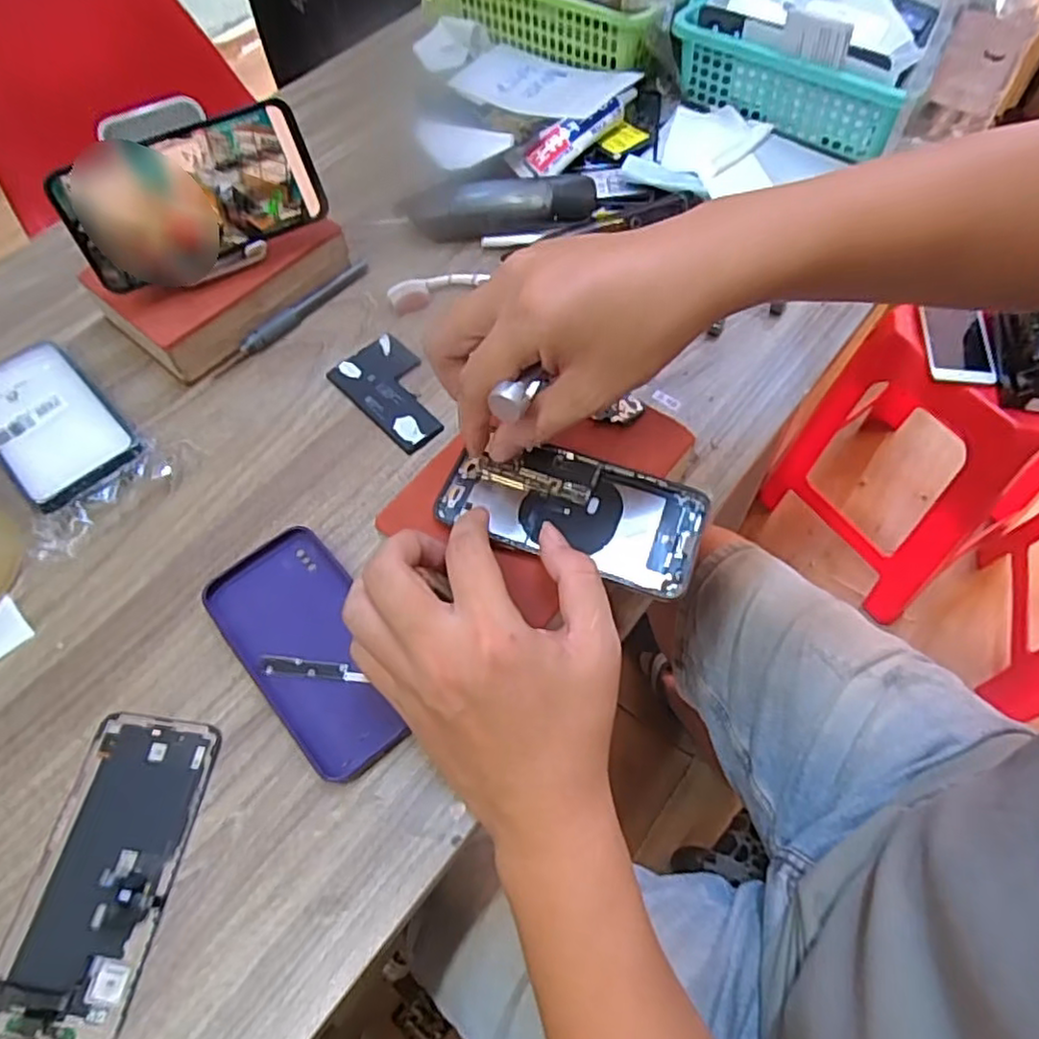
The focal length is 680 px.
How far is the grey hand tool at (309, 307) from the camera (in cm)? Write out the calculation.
Edges: (240, 353), (367, 264)
Real size parallel to the image plane ≈ 11.8 cm
Size in pixels = √((367 − 240)² + (353 − 264)²) = 155 px
Depth = focal length × real size / size in pixels = 680 × 11.8 / 155 = 51.8 cm
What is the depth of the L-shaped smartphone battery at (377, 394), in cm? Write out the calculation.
Edges: (355, 353), (440, 433)
Real size parallel to the image plane ≈ 8.2 cm
Size in pixels = √((440 − 355)² + (433 − 353)²) = 117 px
Depth = focal length × real size / size in pixels = 680 × 8.2 / 117 = 47.7 cm
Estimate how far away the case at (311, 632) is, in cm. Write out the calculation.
Edges: (248, 554), (388, 752)
Real size parallel to the image plane ≈ 13.6 cm
Size in pixels = √((388 − 248)² + (752 − 554)²) = 242 px
Depth = focal length × real size / size in pixels = 680 × 13.6 / 242 = 38.2 cm
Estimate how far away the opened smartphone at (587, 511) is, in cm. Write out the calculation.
Edges: (450, 473), (697, 555)
Real size parallel to the image plane ≈ 14.4 cm
Size in pixels = √((697 − 450)² + (555 − 473)²) = 260 px
Depth = focal length × real size / size in pixels = 680 × 14.4 / 260 = 37.7 cm
